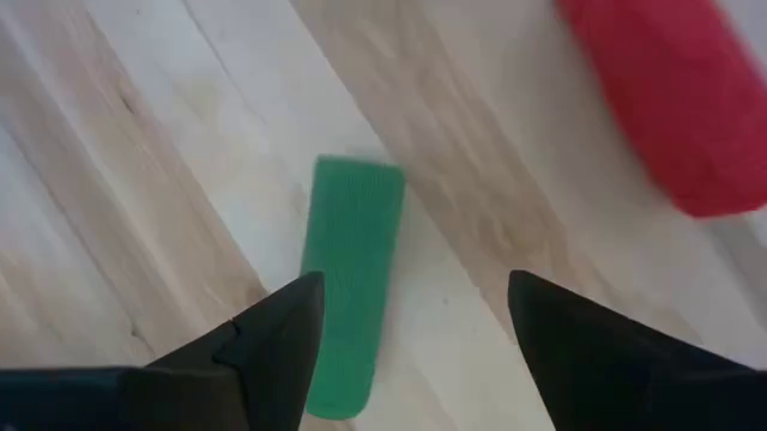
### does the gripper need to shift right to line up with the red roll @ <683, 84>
Yes

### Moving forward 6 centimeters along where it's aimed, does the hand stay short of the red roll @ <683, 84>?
No

